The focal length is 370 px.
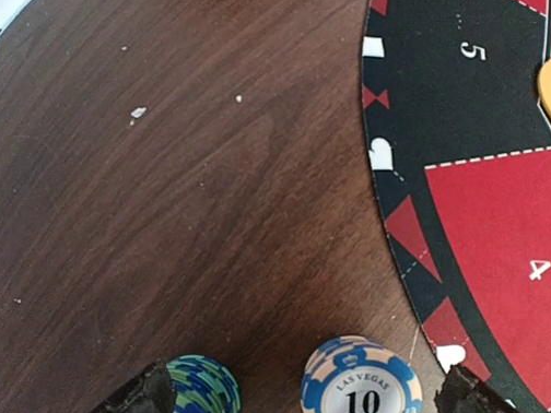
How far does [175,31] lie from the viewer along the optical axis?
0.620ft

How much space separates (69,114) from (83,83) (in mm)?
20

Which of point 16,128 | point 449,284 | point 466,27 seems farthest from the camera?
point 16,128

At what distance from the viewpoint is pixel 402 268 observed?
0.483 feet

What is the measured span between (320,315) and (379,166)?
6.9 cm

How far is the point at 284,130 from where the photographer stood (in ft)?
0.551

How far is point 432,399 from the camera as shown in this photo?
5.35 inches

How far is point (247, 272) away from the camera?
15.8 cm

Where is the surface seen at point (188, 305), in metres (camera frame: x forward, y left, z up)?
(0.159, 0.039, -0.044)

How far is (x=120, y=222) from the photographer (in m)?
0.171

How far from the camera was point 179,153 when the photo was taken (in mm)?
173

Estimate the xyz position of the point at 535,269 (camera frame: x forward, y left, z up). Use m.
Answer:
(0.137, -0.118, -0.030)

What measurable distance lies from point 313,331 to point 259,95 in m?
0.112

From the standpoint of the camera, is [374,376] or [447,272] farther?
[447,272]

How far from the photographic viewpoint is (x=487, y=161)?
5.89 inches

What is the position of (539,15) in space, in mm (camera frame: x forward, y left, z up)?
(159, -156, 115)

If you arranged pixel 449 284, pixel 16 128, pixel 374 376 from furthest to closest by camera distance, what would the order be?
pixel 16 128 → pixel 449 284 → pixel 374 376

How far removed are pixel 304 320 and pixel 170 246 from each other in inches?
2.73

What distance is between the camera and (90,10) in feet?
0.673

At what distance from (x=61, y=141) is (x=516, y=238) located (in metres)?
0.242

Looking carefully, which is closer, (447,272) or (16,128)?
(447,272)

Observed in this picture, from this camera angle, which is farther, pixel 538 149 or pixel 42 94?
pixel 42 94

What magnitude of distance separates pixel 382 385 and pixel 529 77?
168mm
